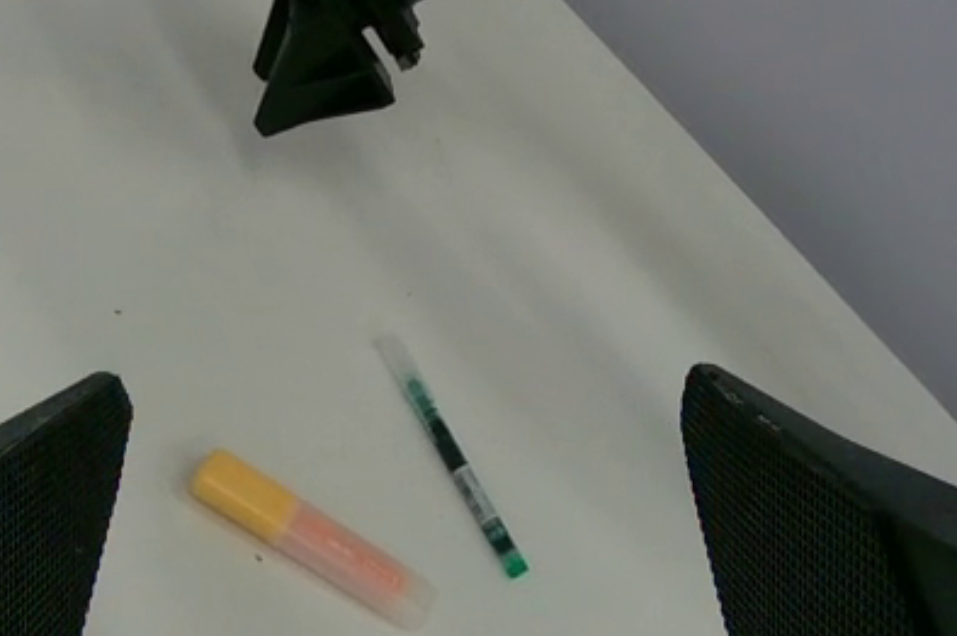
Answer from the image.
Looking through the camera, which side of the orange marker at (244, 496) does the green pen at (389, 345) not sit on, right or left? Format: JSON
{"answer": "left"}
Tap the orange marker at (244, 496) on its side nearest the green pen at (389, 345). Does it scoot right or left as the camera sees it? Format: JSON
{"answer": "left"}
